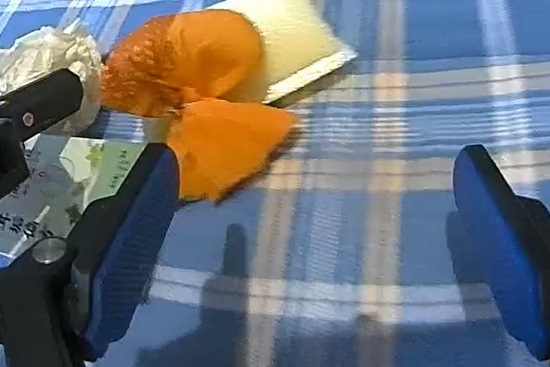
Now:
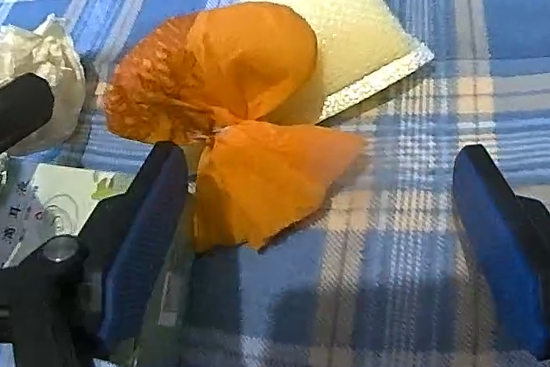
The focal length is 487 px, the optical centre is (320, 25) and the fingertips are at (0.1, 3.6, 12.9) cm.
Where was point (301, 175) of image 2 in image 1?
[249, 144]
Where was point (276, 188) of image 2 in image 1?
[229, 153]
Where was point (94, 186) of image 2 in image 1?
[88, 150]
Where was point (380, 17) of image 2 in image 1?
[314, 25]
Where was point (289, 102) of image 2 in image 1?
[241, 85]
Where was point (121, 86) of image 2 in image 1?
[114, 67]
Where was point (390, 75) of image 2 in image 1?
[319, 70]
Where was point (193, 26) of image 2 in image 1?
[172, 23]
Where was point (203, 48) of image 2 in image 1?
[179, 39]
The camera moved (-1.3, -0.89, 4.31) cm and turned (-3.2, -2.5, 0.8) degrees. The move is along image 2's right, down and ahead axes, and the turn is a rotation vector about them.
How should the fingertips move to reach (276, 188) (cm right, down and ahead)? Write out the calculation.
Same point in image 1: (229, 153)
Lens distortion: small
Without the rotation = (229, 153) rotated by (3.2, 2.5, -0.8) degrees = (253, 125)
Shift in y = 125 − 188 = -63 px
Pixels from centre = 125 − 25 = 100 px
Depth = (focal length × move down − pixels from centre × move ahead) ÷ shift = (487 × (-0.89) − 100 × 4.31) ÷ (-63) = (-433.43 − 431) ÷ (-63) = -864.43 ÷ (-63) = 13.7 cm
Right of the camera ≈ -1.3 cm
Down from the camera ≈ 4.8 cm
Offset = (right, down, depth) − fingertips = (-1.3, 4.8, 13.7) − (0.1, 3.6, 12.9) = (-1.4, 1.2, 0.8) cm
Between the fingers? maybe
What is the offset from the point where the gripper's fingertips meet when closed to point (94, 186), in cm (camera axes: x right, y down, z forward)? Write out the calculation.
Same point in image 1: (88, 150)
Lens distortion: large, but it mostly cancels out here
Without the rotation = (88, 150) rotated by (3.2, 2.5, -0.8) degrees = (118, 122)
Shift in y = 122 − 186 = -64 px
Pixels from centre = 122 − 25 = 97 px
Depth = (focal length × move down − pixels from centre × move ahead) ÷ shift = (487 × (-0.89) − 97 × 4.31) ÷ (-64) = (-433.43 − 418.07) ÷ (-64) = -851.5 ÷ (-64) = 13.3 cm
Right of the camera ≈ -7.0 cm
Down from the camera ≈ 5.0 cm
Offset = (right, down, depth) − fingertips = (-7.0, 5.0, 13.3) − (0.1, 3.6, 12.9) = (-7.1, 1.4, 0.4) cm
Between the fingers? no
